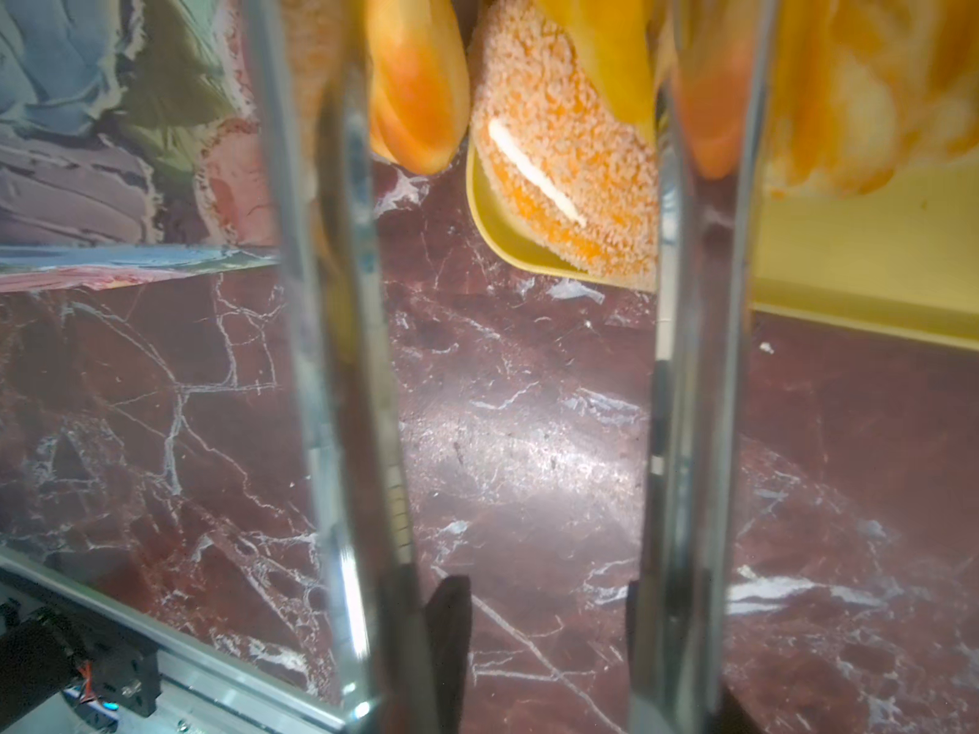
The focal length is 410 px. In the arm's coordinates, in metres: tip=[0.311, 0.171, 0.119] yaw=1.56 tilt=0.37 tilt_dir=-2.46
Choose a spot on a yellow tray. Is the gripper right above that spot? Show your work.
Yellow tray: pixel (912, 258)
Where the gripper would land: (602, 432)
Error right in the image ≈ 0.110 m
Error up in the image ≈ 0.075 m
Image right, in the arm's axes = (cos(yaw), sin(yaw)) = (cos(1.56), sin(1.56)) = (0.011, 1.000)
Image up, in the arm's axes = (-sin(yaw), cos(yaw)) = (-1.000, 0.011)
Move = error right × image right + error up × image up = 0.110 × (0.011, 1.000) + 0.075 × (-1.000, 0.011) = (-0.074, 0.111) m
New position = tip + move = (0.311, 0.171) + (-0.074, 0.111) = (0.237, 0.282) m
Distance to move = √((-0.074)² + 0.111²) = 0.133 m
Lined up (within 0.02 m)? 0.133 ≥ 0.02, so no
